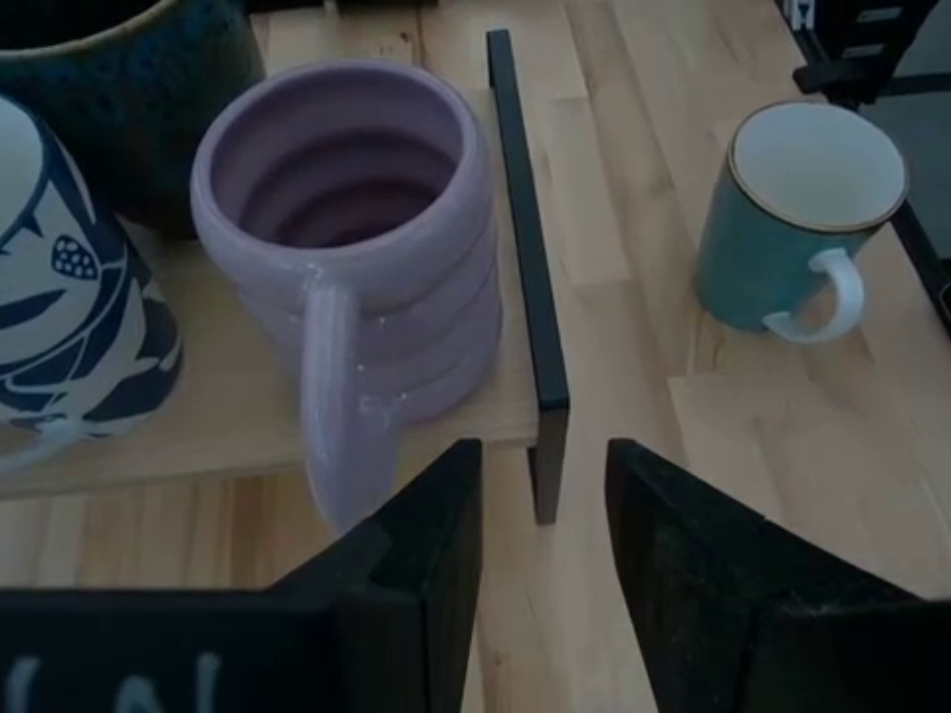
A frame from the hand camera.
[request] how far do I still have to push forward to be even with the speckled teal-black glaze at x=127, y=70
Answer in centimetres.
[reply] around 13.1 cm
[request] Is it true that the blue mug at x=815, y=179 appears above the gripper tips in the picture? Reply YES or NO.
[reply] YES
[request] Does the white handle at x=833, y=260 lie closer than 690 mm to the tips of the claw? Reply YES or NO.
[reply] YES
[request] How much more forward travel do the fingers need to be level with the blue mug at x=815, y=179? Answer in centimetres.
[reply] around 26.4 cm
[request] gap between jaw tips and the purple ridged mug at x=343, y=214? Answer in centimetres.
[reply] around 16.0 cm
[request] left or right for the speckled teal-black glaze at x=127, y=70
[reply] left
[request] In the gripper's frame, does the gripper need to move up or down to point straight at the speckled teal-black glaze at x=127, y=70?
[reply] up
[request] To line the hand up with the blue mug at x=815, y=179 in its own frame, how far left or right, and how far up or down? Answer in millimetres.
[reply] 163 mm right and 31 mm up
